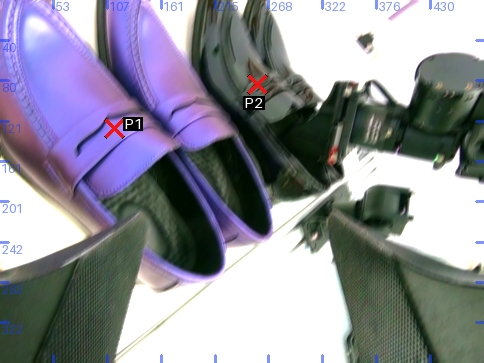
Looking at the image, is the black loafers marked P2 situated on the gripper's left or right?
Right.
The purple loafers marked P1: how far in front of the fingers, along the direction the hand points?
Around 90 millimeters.
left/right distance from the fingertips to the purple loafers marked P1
Left: 91 millimeters.
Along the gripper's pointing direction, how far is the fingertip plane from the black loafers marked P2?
Around 240 millimeters.
